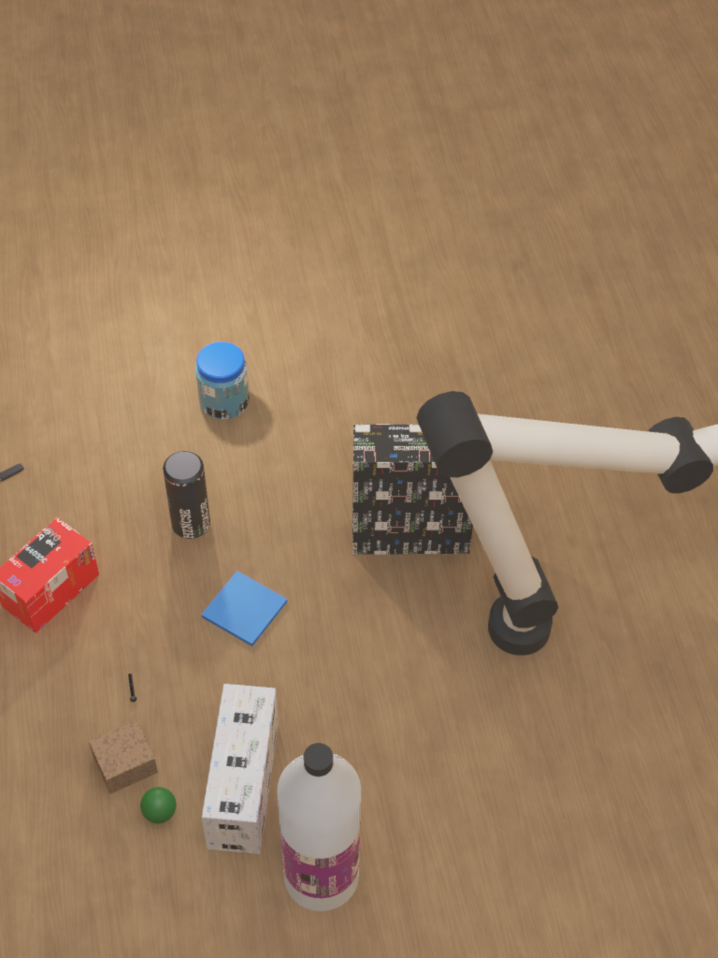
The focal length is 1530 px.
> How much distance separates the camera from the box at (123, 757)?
approximately 1.83 m
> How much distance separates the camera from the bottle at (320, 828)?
approximately 1.58 m
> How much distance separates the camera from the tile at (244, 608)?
approximately 2.00 m
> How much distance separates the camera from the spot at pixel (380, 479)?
approximately 1.92 m
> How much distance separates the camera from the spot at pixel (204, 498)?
approximately 2.01 m
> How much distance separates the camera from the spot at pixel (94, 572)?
approximately 2.02 m
